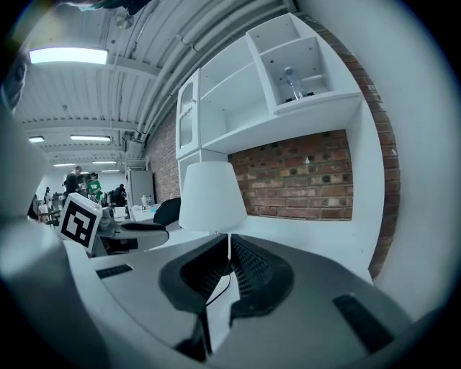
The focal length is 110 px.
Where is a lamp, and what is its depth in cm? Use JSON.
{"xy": [212, 202], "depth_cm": 25.6}
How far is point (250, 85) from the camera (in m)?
0.466
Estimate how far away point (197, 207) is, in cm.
25.4
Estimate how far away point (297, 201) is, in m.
0.546
